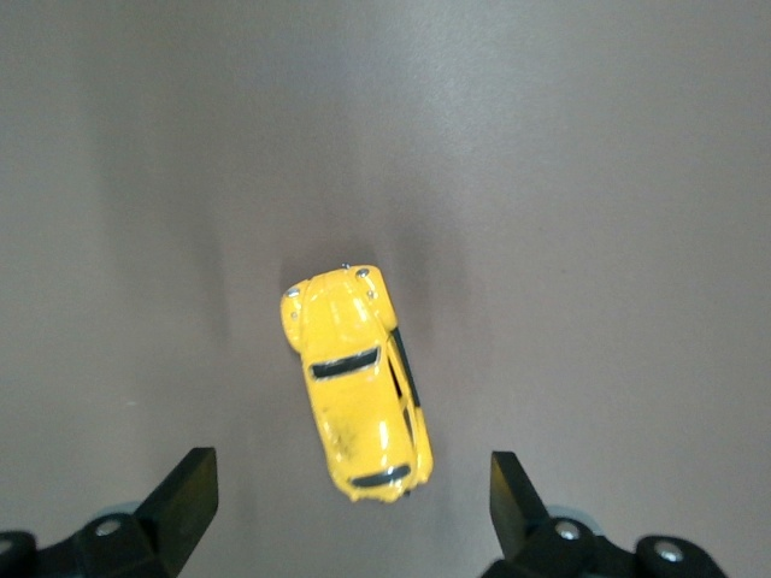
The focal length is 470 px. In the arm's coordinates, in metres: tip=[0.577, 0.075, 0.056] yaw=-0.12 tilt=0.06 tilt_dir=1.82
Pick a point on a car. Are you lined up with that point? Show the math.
Car: pixel (357, 382)
Going straight down, the gripper lands at: (362, 436)
Error right in the image ≈ -0.002 m
Error up in the image ≈ 0.022 m
Image right, in the arm's axes = (cos(yaw), sin(yaw)) = (cos(-0.12), sin(-0.12)) = (0.993, -0.120)
Image up, in the arm's axes = (-sin(yaw), cos(yaw)) = (0.120, 0.993)
Move = error right × image right + error up × image up = -0.002 × (0.993, -0.120) + 0.022 × (0.120, 0.993) = (0.001, 0.022) m
Goal = tip + move = (0.577, 0.075) + (0.001, 0.022) = (0.578, 0.097) m
Distance to move = √(0.001² + 0.022²) = 0.022 m
Lined up (within 0.02 m)? 0.022 ≥ 0.02, so no
